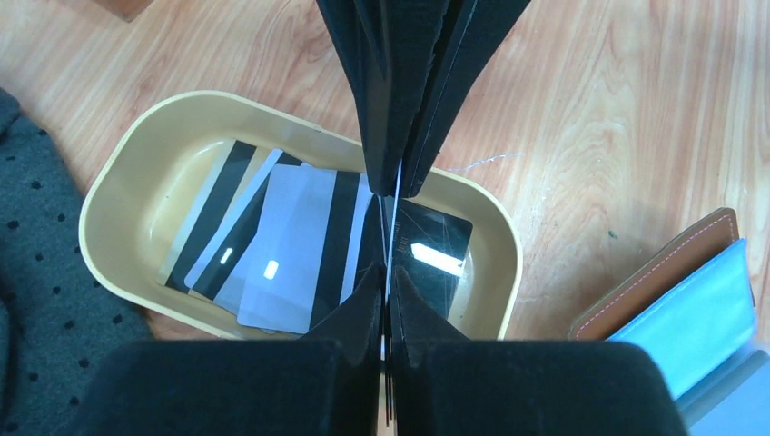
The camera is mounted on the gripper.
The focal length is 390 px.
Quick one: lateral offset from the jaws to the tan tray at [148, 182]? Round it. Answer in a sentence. My estimate is 13 cm to the left.
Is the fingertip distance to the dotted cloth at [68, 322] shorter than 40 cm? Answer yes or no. Yes
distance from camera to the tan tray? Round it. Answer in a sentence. Its depth is about 20 cm.
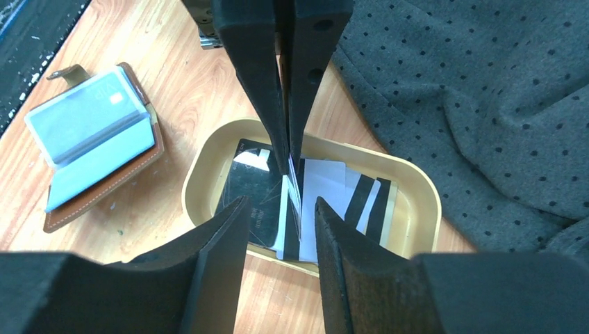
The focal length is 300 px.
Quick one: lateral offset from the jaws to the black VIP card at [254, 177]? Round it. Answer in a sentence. My estimate is 3 cm to the left.
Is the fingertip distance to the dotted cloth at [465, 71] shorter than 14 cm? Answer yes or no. No
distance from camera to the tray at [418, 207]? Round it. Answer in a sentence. Its depth is about 25 cm.
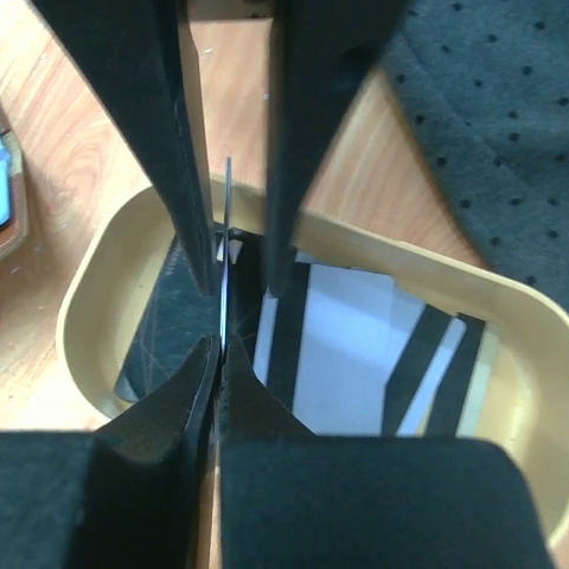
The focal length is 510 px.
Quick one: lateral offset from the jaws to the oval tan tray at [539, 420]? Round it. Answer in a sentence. My estimate is 13 cm to the right.
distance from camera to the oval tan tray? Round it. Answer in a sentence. Its depth is about 20 cm.
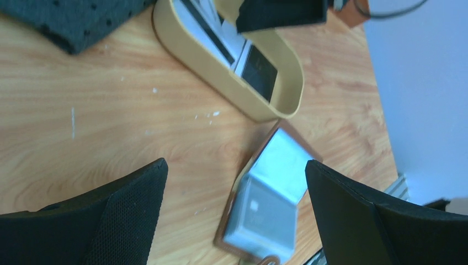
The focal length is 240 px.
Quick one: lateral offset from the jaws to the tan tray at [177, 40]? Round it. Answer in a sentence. My estimate is 6 cm to the left.
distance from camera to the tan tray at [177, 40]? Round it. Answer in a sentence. Its depth is about 22 cm.
